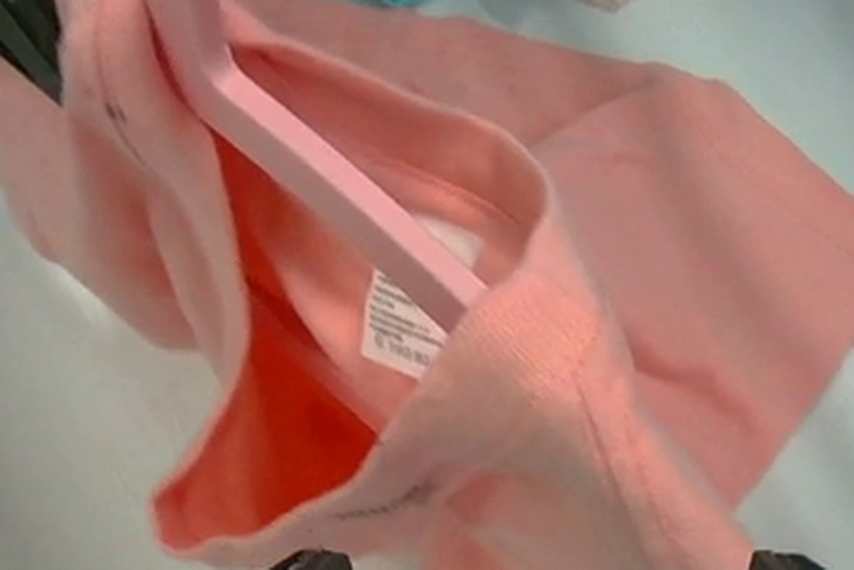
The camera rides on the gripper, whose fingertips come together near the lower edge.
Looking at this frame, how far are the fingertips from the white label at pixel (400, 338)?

~0.099 m

